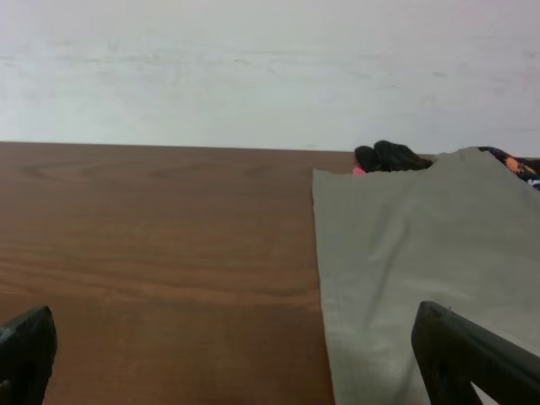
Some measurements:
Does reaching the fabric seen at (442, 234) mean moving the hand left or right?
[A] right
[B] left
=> A
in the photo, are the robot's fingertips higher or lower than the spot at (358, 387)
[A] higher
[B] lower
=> A
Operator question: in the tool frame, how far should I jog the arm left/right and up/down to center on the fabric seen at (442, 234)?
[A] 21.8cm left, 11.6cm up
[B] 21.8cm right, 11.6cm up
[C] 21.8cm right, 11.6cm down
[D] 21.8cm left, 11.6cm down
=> C
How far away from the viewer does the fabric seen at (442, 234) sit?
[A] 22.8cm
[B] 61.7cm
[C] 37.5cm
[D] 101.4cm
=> C
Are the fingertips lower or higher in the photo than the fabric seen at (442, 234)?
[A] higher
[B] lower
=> B
